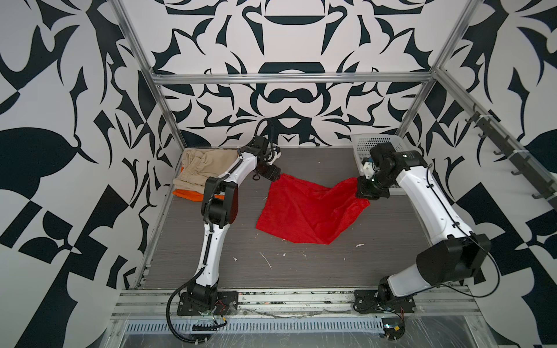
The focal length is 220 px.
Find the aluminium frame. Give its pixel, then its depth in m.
(510, 144), 0.618 m
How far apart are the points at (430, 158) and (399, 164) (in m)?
0.574
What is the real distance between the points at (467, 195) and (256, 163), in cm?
76.7
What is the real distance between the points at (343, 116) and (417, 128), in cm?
35.9
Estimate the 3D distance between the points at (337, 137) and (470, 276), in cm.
88.7
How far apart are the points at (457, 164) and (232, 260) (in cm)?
93.5
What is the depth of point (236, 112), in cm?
112.0
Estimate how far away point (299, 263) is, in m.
0.846
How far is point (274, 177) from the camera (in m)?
0.962
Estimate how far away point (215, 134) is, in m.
1.214
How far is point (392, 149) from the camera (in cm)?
64.1
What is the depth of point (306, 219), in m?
0.948
